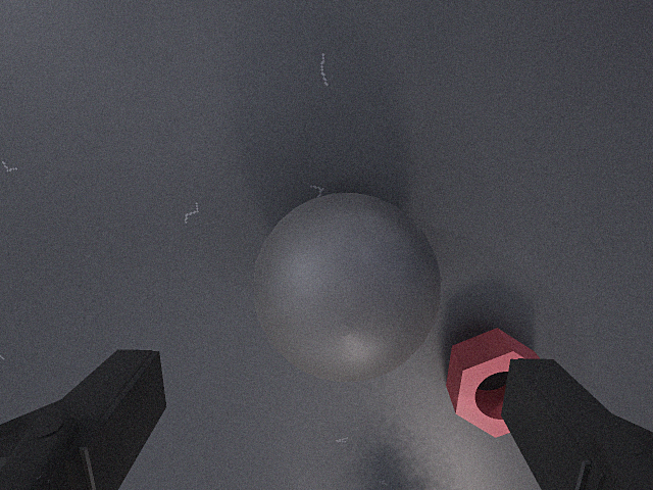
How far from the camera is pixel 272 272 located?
4.25 inches

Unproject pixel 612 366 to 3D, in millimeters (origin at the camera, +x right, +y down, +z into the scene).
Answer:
(112, 48, 161)

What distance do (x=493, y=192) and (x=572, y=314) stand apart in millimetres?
58

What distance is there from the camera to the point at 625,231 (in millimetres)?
145

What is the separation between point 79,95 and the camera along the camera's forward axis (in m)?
0.14

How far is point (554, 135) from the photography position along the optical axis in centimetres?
13.7

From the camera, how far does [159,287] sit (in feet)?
0.54

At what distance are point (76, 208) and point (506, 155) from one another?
0.16m

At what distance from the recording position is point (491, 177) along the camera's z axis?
0.14 meters

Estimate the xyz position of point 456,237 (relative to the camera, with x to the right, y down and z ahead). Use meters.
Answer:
(0.047, -0.003, 0.150)

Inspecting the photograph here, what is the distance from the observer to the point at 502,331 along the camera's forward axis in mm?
159

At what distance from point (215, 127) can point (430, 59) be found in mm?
75

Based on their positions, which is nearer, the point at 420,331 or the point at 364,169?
the point at 420,331

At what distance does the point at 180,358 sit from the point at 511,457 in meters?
0.15

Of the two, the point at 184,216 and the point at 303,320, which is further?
the point at 184,216

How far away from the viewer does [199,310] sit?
0.17 meters

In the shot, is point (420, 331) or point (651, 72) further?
point (651, 72)
